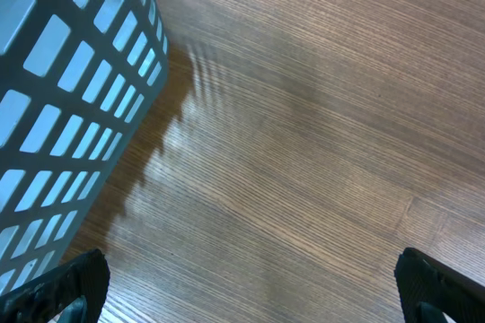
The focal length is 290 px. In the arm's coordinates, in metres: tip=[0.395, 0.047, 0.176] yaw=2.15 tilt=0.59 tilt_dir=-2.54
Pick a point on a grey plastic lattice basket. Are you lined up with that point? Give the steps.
Grey plastic lattice basket: at (66, 59)
Going straight down, the gripper lands at: (255, 222)
Offset right in the picture ≈ -0.091 m
Offset up in the picture ≈ 0.088 m
Picture right, in the arm's axes = (cos(yaw), sin(yaw)) = (cos(2.15), sin(2.15)) = (-0.547, 0.837)
Picture up, in the arm's axes = (-sin(yaw), cos(yaw)) = (-0.837, -0.547)
Move = offset right × picture right + offset up × picture up = -0.091 × (-0.547, 0.837) + 0.088 × (-0.837, -0.547) = (-0.024, -0.124) m
Goal = tip + move = (0.395, 0.047) + (-0.024, -0.124) = (0.371, -0.077) m
Length of the move = √((-0.024)² + (-0.124)²) = 0.126 m
Lined up (within 0.02 m)? 0.126 ≥ 0.02, so no
